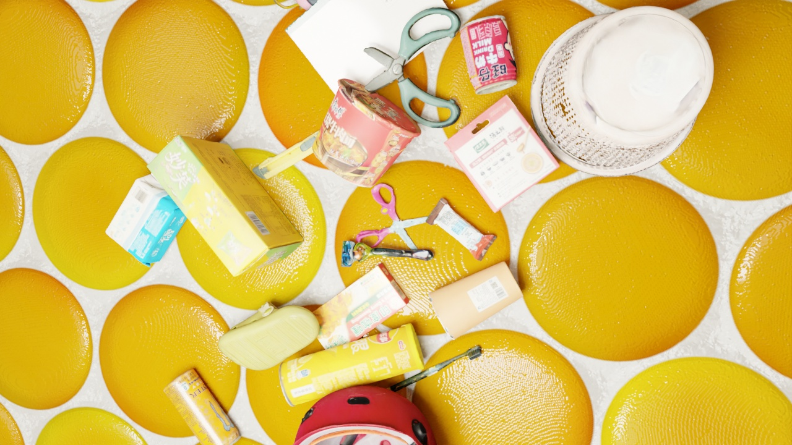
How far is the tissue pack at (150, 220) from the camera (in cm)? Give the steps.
Edges: (166, 191), (127, 252)
Physical size: about 11.9 cm
Apparent size = sqrt((166 - 127)^2 + (252 - 191)^2) = 72 px
Focal length: about 570 px
Depth = focal length * physical size / apparent size = 570 * 11.9 / 72 = 94.2 cm
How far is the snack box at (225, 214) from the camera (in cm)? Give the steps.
Edges: (174, 137), (273, 261)
Physical size: about 23.9 cm
Apparent size = sqrt((273 - 174)^2 + (261 - 137)^2) = 159 px
Depth = focal length * physical size / apparent size = 570 * 23.9 / 159 = 85.7 cm
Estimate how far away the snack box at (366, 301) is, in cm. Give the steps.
Edges: (317, 338), (396, 282)
Physical size: about 15.4 cm
Apparent size = sqrt((396 - 317)^2 + (338 - 282)^2) = 97 px
Depth = focal length * physical size / apparent size = 570 * 15.4 / 97 = 90.5 cm
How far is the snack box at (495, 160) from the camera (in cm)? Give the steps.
Edges: (474, 118), (527, 189)
Physical size: about 12.8 cm
Apparent size = sqrt((527 - 474)^2 + (189 - 118)^2) = 89 px
Depth = focal length * physical size / apparent size = 570 * 12.8 / 89 = 82.0 cm
